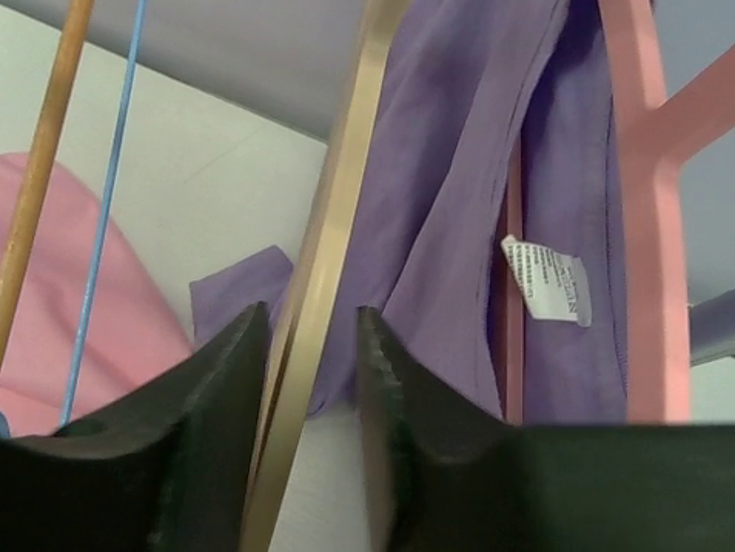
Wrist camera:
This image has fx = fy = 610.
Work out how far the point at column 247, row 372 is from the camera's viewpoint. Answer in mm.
120
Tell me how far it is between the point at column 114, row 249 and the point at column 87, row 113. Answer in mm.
140
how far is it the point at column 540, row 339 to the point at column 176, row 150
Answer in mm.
432
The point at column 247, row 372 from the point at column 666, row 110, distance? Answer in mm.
123
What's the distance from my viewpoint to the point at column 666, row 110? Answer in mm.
155
